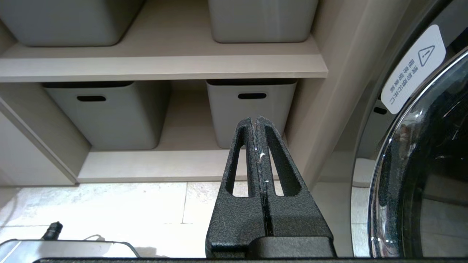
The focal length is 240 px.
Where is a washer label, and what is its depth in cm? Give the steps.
Pixel: (423, 58)
Endpoints: (383, 103), (441, 37)
Size in pixels = √((441 − 383)² + (103 − 37)²) = 88 px
True size ≈ 9.2 cm
Distance from the camera = focal length × true size / size in pixels = 240 × 9.2 / 88 = 25.1 cm
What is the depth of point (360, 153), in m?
0.360
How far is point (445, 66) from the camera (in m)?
0.217
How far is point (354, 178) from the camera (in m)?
0.374
